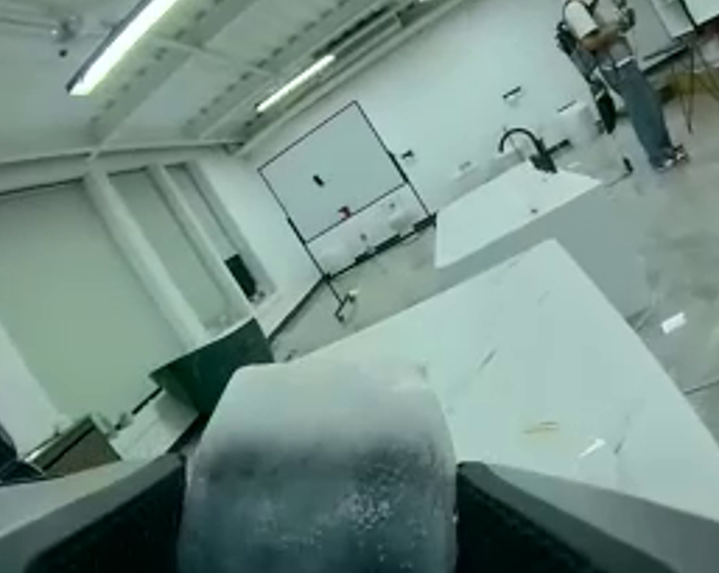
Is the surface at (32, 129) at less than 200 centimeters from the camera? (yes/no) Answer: no
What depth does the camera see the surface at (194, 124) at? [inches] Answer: 177.5 inches
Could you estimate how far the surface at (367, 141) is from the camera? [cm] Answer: 377.9 centimeters
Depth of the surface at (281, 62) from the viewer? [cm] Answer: 441.9 centimeters
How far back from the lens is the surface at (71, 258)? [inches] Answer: 130.9 inches
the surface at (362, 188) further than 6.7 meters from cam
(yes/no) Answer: no
